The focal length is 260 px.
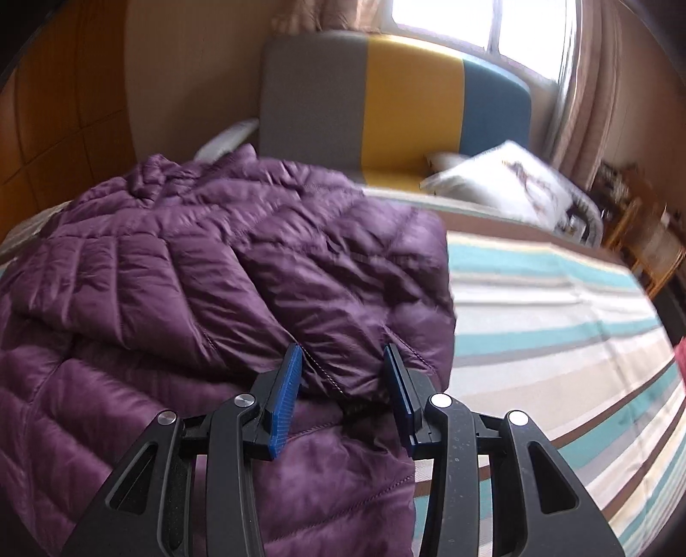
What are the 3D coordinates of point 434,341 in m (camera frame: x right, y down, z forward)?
(0.046, 0.029, 0.126)

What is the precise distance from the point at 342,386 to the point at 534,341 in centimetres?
16.6

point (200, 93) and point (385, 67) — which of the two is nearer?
point (385, 67)

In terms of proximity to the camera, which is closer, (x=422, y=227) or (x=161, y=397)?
(x=161, y=397)

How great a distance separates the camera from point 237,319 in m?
0.12

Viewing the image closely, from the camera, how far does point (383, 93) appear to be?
0.72 m

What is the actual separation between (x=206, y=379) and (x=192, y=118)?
4.671 feet

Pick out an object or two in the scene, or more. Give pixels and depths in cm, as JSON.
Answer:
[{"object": "bed", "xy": [557, 309], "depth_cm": 19.5}]

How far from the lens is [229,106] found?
95.4 centimetres

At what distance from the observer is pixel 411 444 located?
0.07m

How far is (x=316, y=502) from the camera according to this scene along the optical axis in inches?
3.04

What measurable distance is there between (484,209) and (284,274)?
0.985 ft

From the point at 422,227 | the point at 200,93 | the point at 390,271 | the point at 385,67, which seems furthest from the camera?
the point at 200,93

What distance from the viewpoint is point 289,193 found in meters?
0.22

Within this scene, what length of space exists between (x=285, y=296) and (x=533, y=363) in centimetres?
18.3

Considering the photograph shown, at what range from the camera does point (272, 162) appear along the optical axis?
256 millimetres

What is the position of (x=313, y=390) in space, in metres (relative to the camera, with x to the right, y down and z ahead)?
(-0.013, 0.046, 0.110)

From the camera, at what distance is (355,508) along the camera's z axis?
0.08 metres
